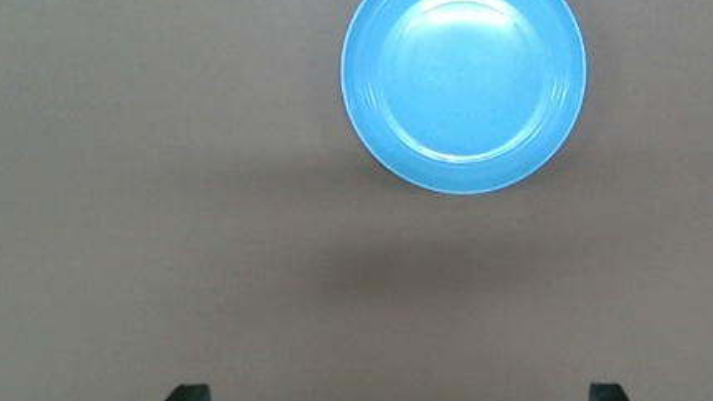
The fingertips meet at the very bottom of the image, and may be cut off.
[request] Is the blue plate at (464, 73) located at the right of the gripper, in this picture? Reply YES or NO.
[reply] YES
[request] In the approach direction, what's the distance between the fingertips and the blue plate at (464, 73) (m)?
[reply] 0.381 m
